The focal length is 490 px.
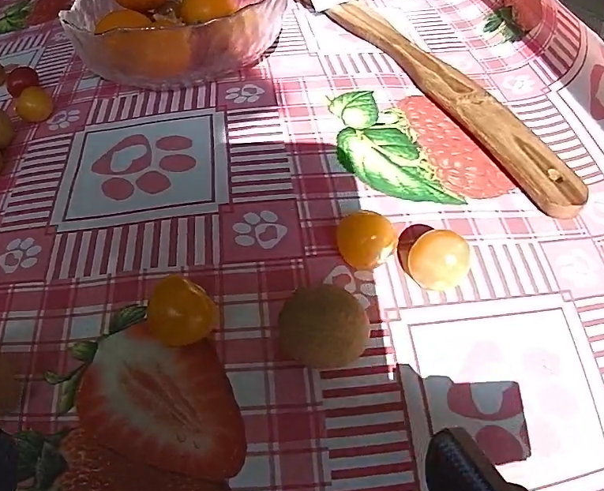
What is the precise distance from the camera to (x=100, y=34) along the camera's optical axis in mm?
195

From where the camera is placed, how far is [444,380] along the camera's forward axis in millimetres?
144

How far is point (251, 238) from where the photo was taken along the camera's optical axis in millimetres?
176

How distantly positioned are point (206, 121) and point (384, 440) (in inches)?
6.38

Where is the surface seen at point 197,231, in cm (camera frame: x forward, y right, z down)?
(17.7, -3.8, -0.5)

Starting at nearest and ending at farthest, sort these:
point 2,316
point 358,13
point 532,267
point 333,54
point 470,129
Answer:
point 2,316
point 532,267
point 470,129
point 333,54
point 358,13

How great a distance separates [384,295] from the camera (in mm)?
163

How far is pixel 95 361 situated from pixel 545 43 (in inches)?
11.12

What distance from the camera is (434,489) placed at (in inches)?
3.94

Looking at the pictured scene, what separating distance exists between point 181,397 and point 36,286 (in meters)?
0.07

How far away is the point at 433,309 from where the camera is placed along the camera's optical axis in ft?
0.53

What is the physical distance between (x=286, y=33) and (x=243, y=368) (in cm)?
22.1

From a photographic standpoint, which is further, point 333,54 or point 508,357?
point 333,54

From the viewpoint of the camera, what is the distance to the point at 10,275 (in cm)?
16.3

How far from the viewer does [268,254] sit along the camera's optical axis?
0.563 feet

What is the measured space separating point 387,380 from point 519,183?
0.11m

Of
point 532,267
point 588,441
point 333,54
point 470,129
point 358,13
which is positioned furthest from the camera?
point 358,13

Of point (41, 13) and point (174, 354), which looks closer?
point (174, 354)

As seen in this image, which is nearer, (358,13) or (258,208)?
(258,208)

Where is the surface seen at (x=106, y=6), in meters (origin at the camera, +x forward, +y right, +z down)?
(0.253, -0.111, -0.149)

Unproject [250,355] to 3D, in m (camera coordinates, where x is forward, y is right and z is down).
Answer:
(0.147, -0.016, 0.034)

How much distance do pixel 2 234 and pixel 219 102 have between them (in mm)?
121

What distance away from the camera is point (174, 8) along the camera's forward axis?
262mm
